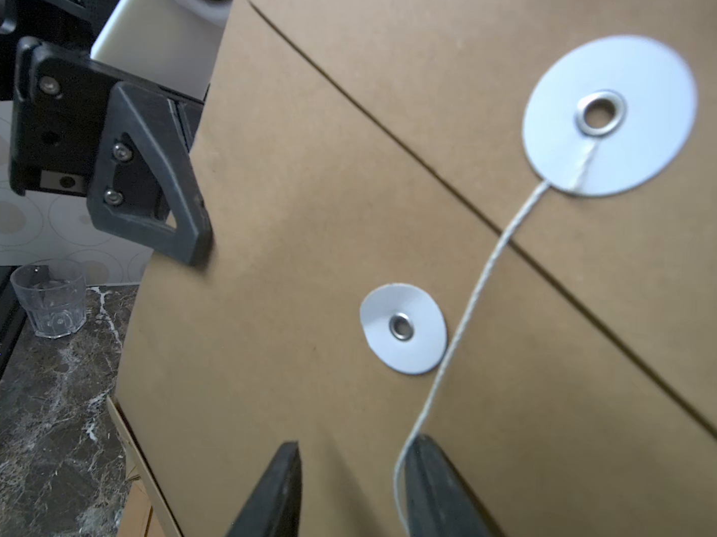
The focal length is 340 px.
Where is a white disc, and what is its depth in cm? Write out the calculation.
Position in the image: (627, 65)
Edges: (556, 62), (662, 168)
Apparent size = √((662 − 556)² + (168 − 62)²) = 150 px
Actual size ≈ 2.7 cm
Distance = focal length × actual size / apparent size = 340 × 2.7 / 150 = 6.1 cm
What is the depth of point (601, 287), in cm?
6.6
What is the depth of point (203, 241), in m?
0.134
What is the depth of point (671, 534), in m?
0.061
